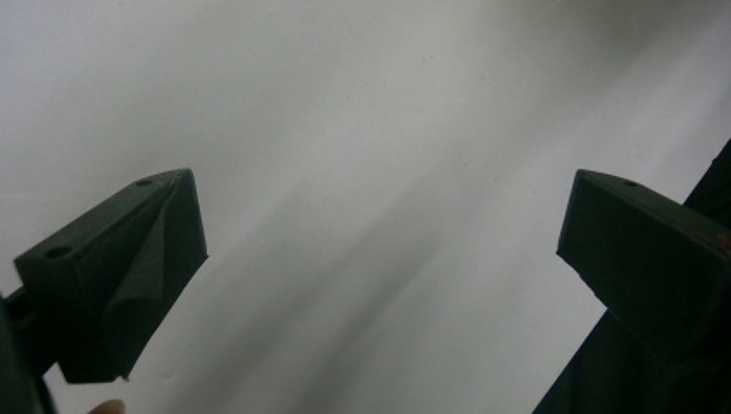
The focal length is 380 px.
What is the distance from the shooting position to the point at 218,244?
4.84 inches

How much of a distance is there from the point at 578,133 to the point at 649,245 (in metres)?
0.106

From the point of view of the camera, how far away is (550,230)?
0.147m

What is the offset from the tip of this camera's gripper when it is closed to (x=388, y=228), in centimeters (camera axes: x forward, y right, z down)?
(2.7, 0.4, 1.2)

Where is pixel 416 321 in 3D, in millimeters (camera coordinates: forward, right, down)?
(136, 18, 41)

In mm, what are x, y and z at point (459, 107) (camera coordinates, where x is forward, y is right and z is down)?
(140, 35, -37)

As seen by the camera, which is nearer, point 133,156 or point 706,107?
point 133,156

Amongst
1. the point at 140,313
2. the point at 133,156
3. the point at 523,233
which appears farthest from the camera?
the point at 523,233

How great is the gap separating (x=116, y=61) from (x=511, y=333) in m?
0.167

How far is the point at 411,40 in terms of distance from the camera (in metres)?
0.137

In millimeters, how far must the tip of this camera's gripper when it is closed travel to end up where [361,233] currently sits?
29

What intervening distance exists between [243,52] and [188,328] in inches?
3.66

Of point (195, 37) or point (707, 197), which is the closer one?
point (195, 37)

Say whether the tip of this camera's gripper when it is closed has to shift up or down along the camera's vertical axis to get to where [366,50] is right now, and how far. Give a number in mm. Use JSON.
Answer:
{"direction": "up", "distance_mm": 51}

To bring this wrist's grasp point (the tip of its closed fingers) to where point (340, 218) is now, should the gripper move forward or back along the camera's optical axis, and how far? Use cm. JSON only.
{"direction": "forward", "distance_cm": 2.3}

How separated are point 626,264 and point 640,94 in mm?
130

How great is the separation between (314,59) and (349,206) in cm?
5.2

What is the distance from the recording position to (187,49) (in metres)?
0.122

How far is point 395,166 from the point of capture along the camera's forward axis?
13.5 centimetres

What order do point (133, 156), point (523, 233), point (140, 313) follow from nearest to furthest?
point (140, 313) < point (133, 156) < point (523, 233)

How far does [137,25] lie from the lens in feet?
0.391

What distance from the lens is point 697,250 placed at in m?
0.052

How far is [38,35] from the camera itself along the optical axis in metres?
0.114

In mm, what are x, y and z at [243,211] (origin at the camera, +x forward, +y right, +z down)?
(125, -41, 1)

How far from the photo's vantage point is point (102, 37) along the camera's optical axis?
0.384ft

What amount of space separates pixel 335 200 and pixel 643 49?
0.146 metres

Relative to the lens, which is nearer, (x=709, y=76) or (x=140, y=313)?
(x=140, y=313)
